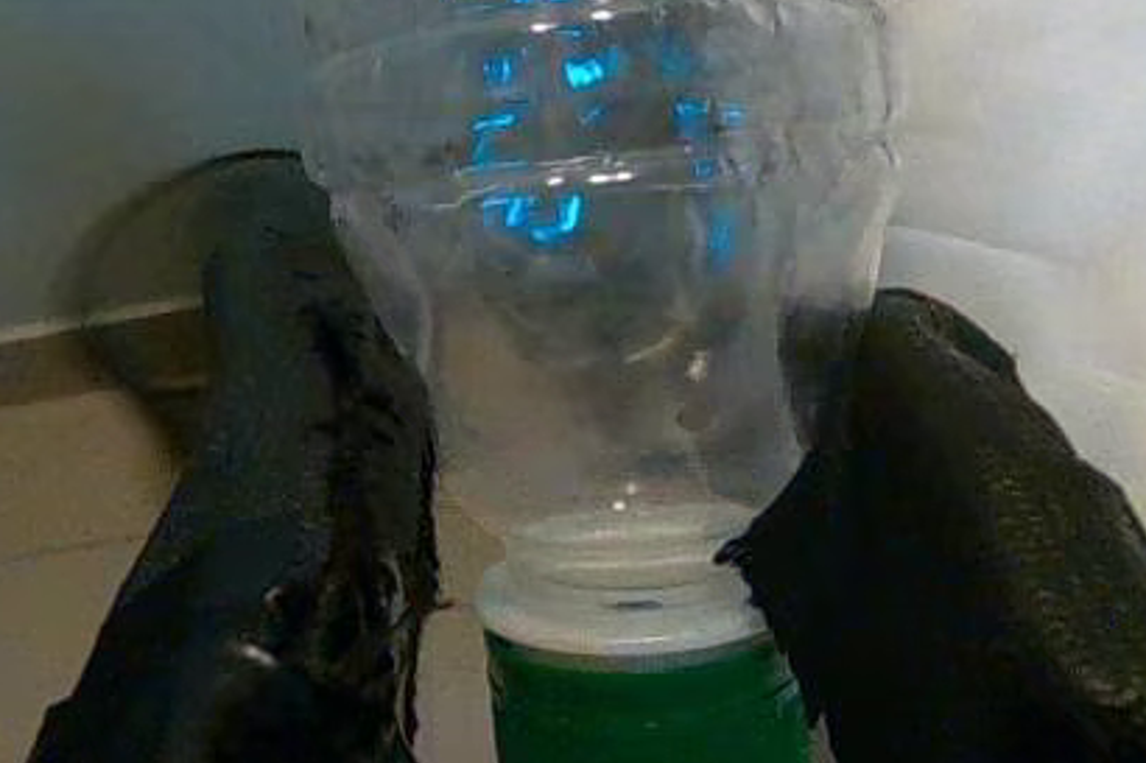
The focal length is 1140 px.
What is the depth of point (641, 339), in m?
0.076
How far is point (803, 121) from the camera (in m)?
0.076
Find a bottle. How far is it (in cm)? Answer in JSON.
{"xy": [593, 1], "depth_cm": 7.1}
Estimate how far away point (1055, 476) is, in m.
0.067
